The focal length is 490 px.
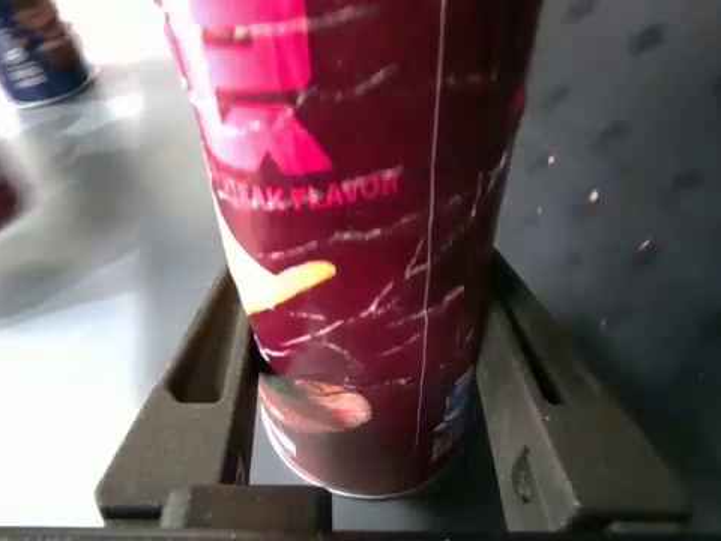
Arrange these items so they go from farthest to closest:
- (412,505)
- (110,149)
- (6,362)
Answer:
(110,149) > (6,362) > (412,505)

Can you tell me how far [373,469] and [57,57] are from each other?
0.363 m

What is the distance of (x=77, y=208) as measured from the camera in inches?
9.90

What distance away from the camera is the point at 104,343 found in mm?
190

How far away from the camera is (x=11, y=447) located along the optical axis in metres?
0.160

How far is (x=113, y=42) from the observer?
41.6 centimetres

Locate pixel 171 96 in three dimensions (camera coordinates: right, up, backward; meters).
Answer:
(-0.130, 0.120, -0.330)

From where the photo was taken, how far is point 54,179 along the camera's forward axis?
0.893 feet

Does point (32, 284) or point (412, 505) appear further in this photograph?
point (32, 284)

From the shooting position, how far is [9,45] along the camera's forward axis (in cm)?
30.7

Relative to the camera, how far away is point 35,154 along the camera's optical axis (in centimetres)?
29.4

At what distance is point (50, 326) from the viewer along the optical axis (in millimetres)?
199

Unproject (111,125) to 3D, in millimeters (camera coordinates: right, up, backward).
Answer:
(-162, 95, -309)

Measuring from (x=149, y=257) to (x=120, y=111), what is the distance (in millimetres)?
155

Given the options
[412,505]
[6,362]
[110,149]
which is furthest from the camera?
[110,149]

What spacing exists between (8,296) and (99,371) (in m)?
0.075

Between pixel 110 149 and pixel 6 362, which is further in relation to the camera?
pixel 110 149

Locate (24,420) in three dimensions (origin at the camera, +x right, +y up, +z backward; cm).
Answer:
(-12.0, -5.4, -16.8)

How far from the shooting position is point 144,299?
0.670 ft

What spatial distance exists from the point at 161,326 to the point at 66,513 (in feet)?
0.239

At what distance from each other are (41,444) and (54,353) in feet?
0.132

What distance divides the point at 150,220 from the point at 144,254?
0.025 meters

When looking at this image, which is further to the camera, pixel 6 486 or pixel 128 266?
pixel 128 266
